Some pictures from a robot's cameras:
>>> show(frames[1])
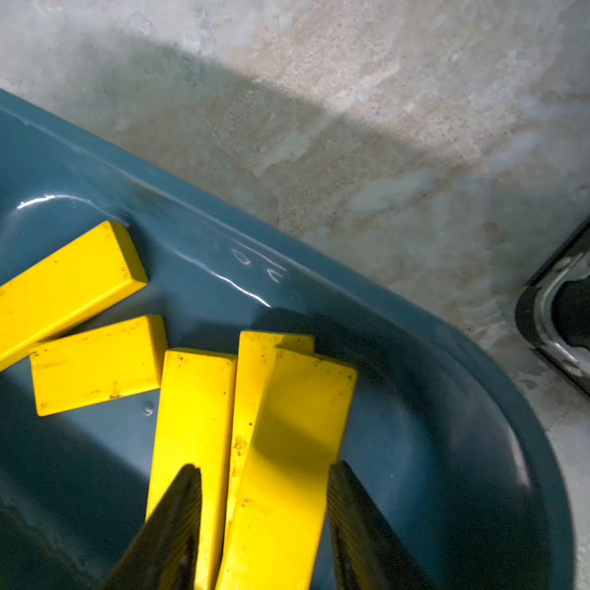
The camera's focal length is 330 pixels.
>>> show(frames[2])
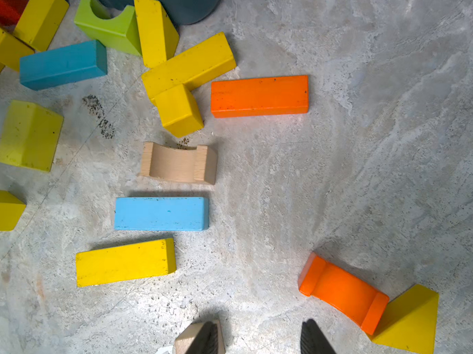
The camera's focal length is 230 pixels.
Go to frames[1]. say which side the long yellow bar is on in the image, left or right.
left
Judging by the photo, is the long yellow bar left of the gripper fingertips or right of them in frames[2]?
left
